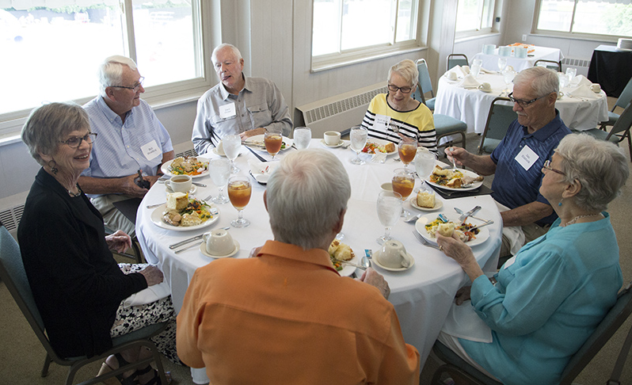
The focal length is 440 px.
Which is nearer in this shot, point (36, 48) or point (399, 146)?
point (399, 146)

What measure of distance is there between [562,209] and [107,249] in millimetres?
1763

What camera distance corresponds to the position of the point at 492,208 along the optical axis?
6.51 ft

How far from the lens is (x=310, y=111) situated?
4927 mm

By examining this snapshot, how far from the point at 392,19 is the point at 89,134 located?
5527 millimetres

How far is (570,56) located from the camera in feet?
29.4

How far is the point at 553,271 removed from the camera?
1.37m

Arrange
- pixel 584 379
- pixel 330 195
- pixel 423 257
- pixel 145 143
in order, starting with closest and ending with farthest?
pixel 330 195
pixel 423 257
pixel 584 379
pixel 145 143

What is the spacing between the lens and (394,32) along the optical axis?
254 inches

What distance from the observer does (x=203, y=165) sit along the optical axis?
2.30 m

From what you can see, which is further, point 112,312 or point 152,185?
point 152,185

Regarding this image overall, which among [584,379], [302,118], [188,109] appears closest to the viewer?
[584,379]

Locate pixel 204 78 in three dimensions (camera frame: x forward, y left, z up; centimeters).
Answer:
(421, 107, 110)

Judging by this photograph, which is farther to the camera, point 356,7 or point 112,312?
point 356,7

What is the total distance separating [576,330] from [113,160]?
8.02ft

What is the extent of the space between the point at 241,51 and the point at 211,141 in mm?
1311

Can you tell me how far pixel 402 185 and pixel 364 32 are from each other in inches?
186

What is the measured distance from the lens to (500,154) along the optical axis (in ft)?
8.60

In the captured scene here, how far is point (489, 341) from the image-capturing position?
1551mm

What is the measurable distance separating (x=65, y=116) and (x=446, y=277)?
62.0 inches

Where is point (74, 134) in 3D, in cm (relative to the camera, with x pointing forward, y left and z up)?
(174, 97, 23)

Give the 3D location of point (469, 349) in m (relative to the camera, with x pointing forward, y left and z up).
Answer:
(1.57, -0.55, -0.57)

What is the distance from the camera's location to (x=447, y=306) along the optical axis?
5.12 feet
